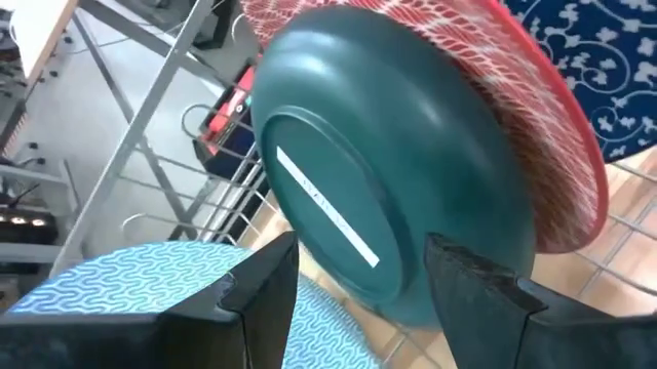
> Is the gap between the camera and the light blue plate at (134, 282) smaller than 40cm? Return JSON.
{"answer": true}
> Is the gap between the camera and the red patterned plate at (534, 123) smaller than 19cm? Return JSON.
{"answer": true}
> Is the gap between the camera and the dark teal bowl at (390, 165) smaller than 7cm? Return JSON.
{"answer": false}
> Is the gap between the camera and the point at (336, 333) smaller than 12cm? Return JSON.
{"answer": false}
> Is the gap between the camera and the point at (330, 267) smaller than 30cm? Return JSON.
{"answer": true}
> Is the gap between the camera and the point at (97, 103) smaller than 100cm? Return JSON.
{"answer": false}
